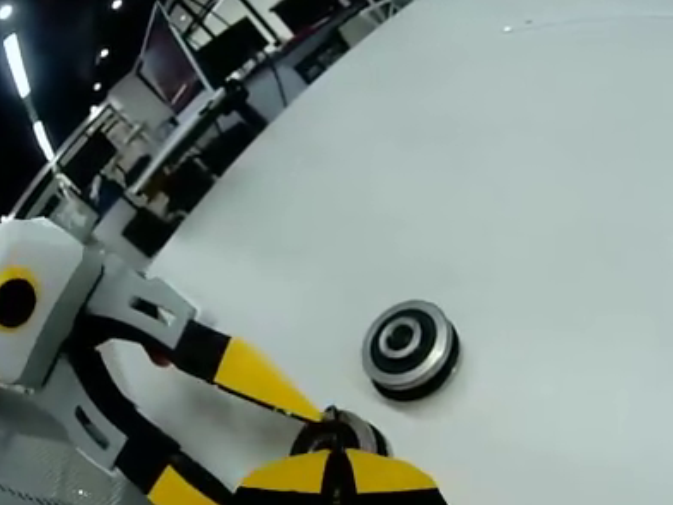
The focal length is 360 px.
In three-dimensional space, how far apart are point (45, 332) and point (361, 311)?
Roughly 0.165 meters

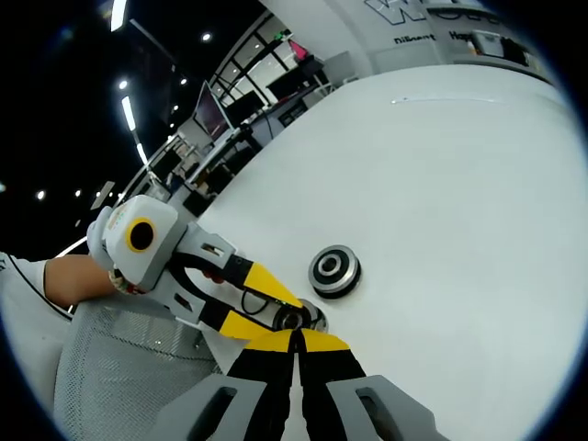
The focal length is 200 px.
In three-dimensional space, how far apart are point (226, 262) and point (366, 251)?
Roughly 0.119 meters

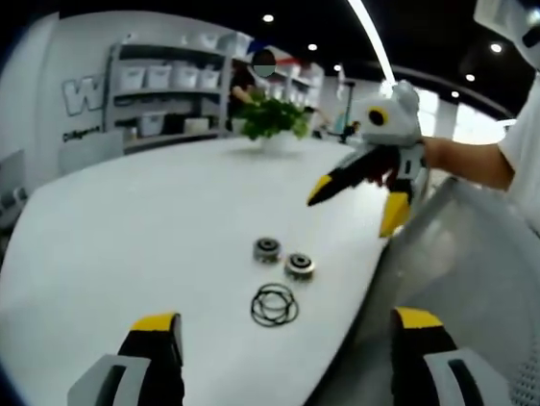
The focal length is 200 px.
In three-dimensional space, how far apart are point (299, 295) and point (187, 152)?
Roughly 0.906 meters

